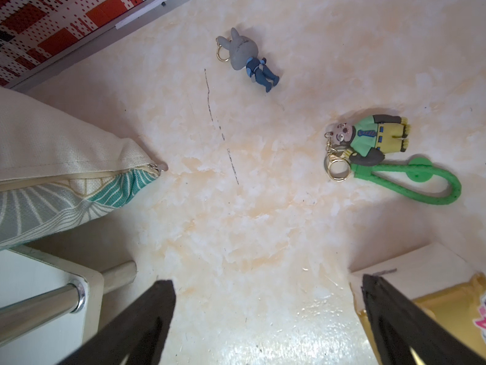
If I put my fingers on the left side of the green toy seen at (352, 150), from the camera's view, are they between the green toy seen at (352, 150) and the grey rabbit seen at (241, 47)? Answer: Yes.
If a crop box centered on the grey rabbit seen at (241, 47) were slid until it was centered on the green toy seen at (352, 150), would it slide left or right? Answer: Right.
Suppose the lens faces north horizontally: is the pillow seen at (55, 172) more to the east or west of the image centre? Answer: West.
